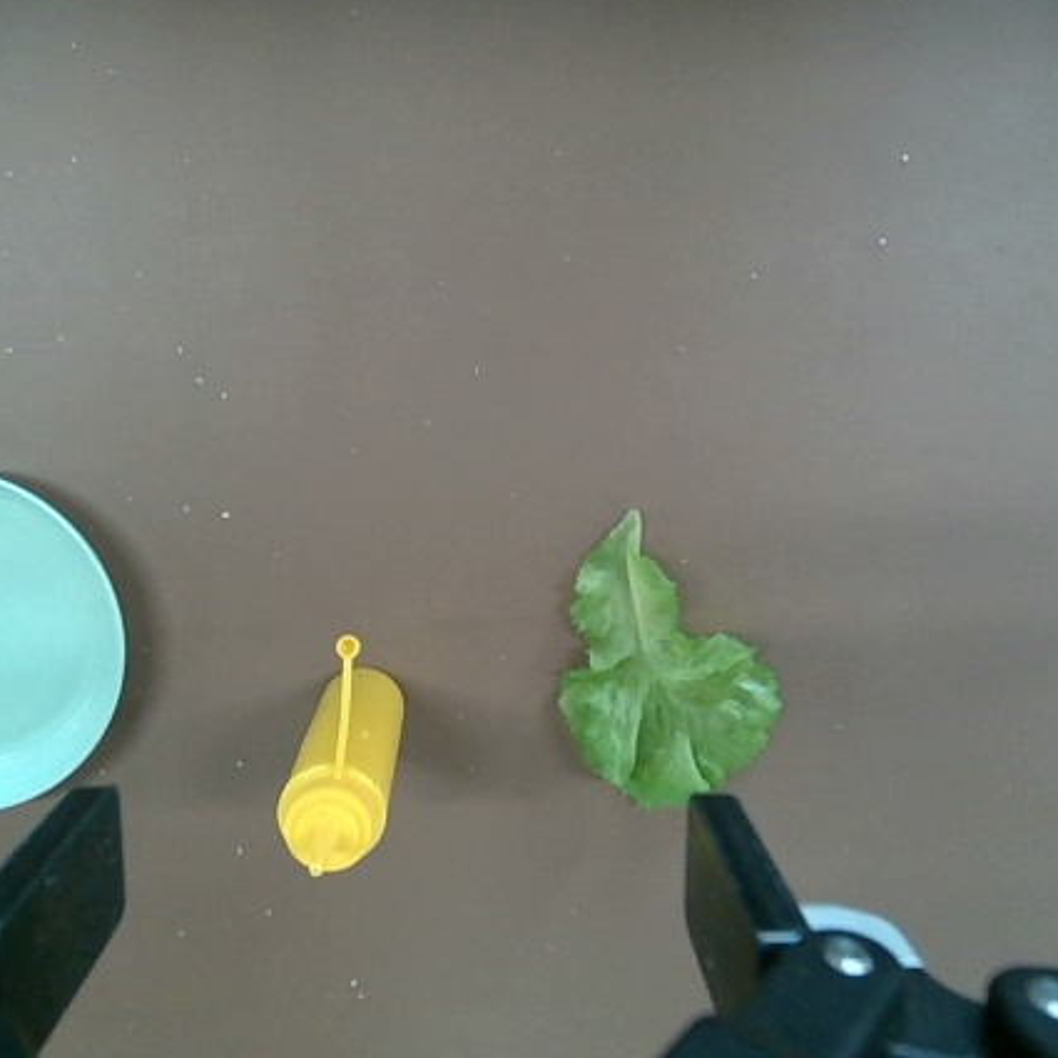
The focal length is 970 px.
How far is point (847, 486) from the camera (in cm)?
54.3
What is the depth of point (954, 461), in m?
0.541
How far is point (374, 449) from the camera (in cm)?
54.3
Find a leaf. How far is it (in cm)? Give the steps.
Position in the image: (665, 708)
Opposite edges: (575, 594), (730, 776)
Size in pixels = √((730 - 575)² + (776 - 594)²) = 239 px
Physical size ≈ 14.0 cm
Distance from the camera = focal length · physical size / size in pixels = 970 · 14.0 / 239 = 56.8 cm
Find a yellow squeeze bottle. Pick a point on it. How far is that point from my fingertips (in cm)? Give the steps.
Where the fingertips would meet: at (414, 815), depth ≈ 16.4 cm
Yellow squeeze bottle: at (334, 797), depth ≈ 40.9 cm
Forward = object depth - fingertip depth = 40.9 - 16.4 = 24.5 cm
Right of the fingertips ≈ -5.0 cm
Down from the fingertips ≈ 8.2 cm
Straight-line distance = √(forward² + right² + down²) = √(24.5² + (-5.0)² + 8.2²) = 26.3 cm
